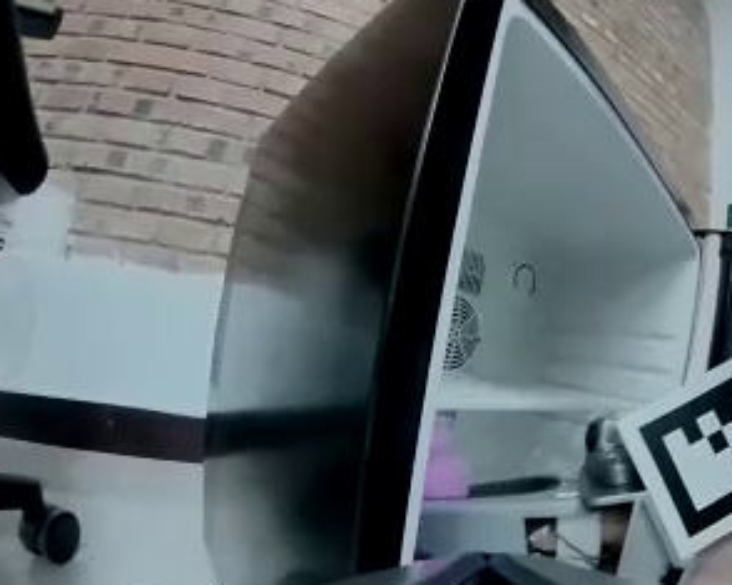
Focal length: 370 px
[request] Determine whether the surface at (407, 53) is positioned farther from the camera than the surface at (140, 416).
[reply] nope
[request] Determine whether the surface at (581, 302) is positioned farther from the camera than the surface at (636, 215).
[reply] yep
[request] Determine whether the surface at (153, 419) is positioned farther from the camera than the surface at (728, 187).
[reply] nope
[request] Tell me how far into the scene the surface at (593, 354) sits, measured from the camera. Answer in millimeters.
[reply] approximately 402 mm
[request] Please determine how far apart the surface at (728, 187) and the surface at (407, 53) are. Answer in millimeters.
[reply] approximately 1723 mm
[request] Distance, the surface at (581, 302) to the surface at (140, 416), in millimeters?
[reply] approximately 765 mm
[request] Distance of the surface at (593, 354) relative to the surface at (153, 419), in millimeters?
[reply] approximately 748 mm
